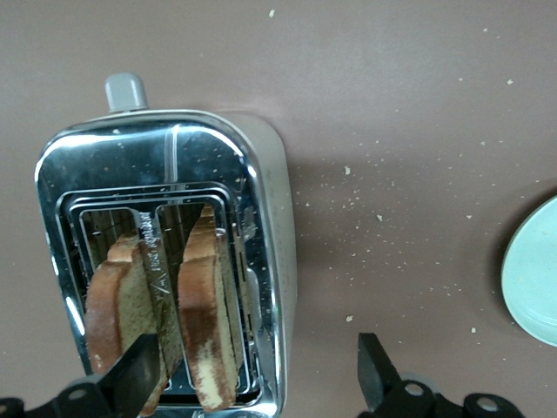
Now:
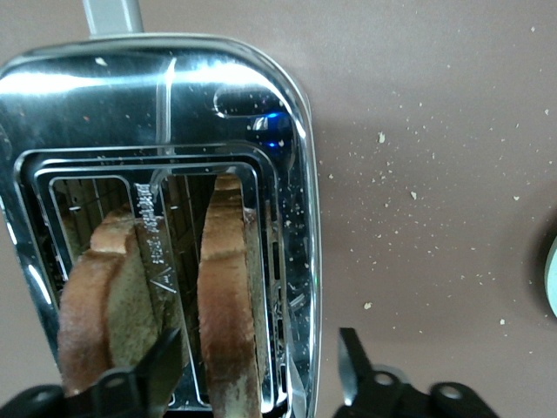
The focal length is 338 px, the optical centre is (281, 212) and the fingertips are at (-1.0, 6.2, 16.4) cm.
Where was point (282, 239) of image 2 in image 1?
[243, 248]
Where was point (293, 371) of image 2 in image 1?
[262, 356]
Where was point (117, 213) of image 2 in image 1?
[126, 235]
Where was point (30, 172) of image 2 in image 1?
[66, 207]
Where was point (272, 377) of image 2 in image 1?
[247, 364]
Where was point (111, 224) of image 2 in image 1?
[122, 242]
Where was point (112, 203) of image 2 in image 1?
[124, 229]
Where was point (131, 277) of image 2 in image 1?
[136, 279]
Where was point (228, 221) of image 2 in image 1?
[205, 237]
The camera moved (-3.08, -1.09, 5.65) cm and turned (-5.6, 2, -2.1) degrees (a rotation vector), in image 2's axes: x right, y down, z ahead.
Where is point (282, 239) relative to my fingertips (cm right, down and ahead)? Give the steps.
Match in image 1: (243, 248)
Lens distortion: small
With the camera's turn undone = (243, 248) rotated by (5.6, -2, 2.1) degrees = (231, 213)
Disparity in x = 231 - 282 = -51 px
Pixels from centre = 231 - 281 = -50 px
Depth = (focal length × move right - pixels from centre × move ahead) / disparity = (338 × (-3.08) - (-50) × 5.65) / (-51) = (-1041.04 - (-282.5)) / (-51) = -758.54 / (-51) = 14.9 cm
Right of the camera = (x - centre x) × depth / focal length = (282 - 281) × 14.9 / 338 = 0.0 cm
Down from the camera = (y - centre y) × depth / focal length = (239 - 212) × 14.9 / 338 = 1.2 cm
From the fingertips = (right, down, depth) - fingertips = (0.0, 1.2, 14.9) - (-1.0, 6.2, 16.4) = (1.0, -5.0, -1.5) cm
Between the fingers? no
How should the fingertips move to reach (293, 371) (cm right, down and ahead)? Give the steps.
Match in image 1: (262, 356)
Lens distortion: small
With the camera's turn undone = (262, 356) rotated by (5.6, -2, 2.1) degrees = (247, 318)
Disparity in y = 318 - 371 = -53 px
Pixels from centre = 318 - 212 = 106 px
Depth = (focal length × move down - pixels from centre × move ahead) / disparity = (338 × (-1.09) - 106 × 5.65) / (-53) = (-368.42 - 598.9) / (-53) = -967.32 / (-53) = 18.3 cm
Right of the camera = (x - centre x) × depth / focal length = (293 - 281) × 18.3 / 338 = 0.6 cm
Down from the camera = (y - centre y) × depth / focal length = (371 - 212) × 18.3 / 338 = 8.6 cm
From the fingertips = (right, down, depth) - fingertips = (0.6, 8.6, 18.3) - (-1.0, 6.2, 16.4) = (1.6, 2.4, 1.9) cm
Between the fingers? no
